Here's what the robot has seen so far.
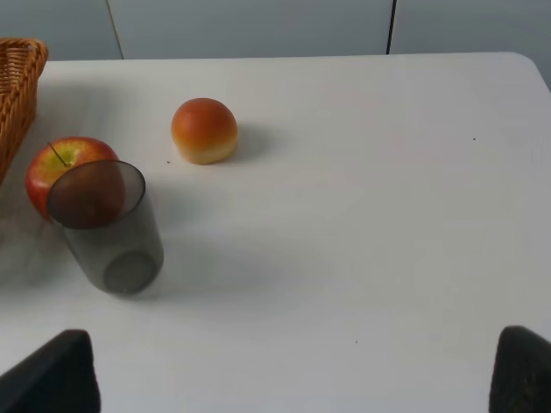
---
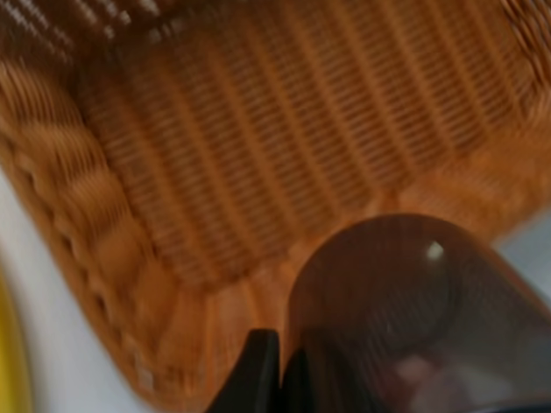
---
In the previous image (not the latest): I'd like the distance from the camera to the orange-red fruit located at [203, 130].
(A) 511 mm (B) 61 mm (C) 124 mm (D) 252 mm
A
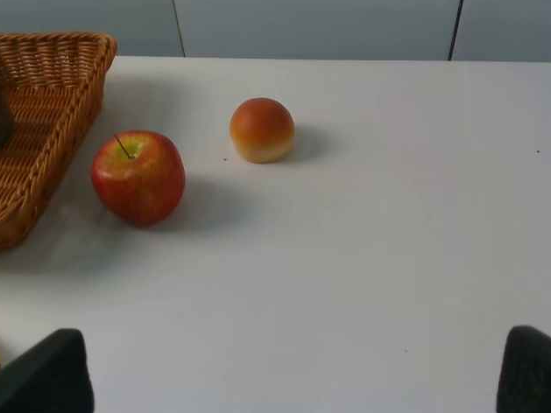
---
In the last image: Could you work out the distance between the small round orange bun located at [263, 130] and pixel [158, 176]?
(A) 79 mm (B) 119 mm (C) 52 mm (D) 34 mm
B
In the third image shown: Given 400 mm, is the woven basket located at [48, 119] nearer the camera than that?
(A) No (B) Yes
A
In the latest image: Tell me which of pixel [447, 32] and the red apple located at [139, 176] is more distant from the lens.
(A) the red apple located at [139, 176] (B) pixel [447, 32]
B
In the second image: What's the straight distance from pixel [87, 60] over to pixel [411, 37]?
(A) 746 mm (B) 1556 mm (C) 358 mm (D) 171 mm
D
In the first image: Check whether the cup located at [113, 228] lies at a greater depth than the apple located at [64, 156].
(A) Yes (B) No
B
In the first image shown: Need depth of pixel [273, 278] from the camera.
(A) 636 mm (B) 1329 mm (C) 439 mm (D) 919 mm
C
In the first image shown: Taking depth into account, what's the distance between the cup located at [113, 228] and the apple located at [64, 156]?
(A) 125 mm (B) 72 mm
A
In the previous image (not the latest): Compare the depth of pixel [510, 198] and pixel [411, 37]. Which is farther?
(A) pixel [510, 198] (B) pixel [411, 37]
B
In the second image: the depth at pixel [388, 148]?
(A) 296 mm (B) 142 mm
A
